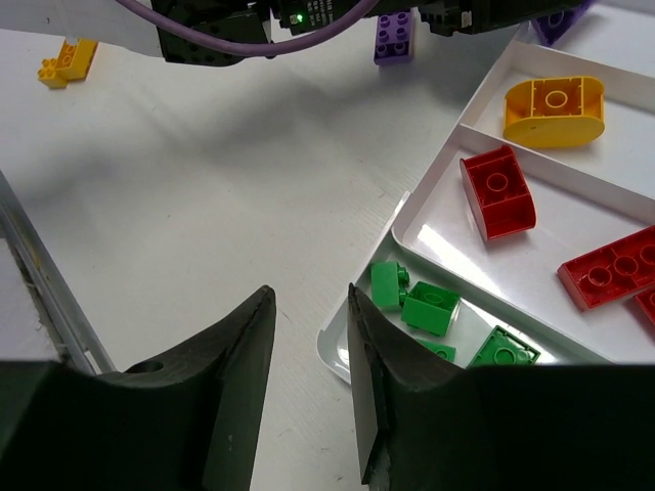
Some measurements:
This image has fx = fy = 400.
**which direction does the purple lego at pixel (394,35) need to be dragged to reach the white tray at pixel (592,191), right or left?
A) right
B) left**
A

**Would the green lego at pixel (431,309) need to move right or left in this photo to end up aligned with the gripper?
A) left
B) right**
A

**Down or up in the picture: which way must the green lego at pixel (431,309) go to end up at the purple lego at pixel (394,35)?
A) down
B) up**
B

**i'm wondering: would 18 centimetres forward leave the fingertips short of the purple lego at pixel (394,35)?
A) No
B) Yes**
B

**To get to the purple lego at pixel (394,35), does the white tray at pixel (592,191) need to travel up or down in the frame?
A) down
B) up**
B

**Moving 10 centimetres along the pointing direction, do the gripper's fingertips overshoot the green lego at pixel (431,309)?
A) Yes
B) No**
A

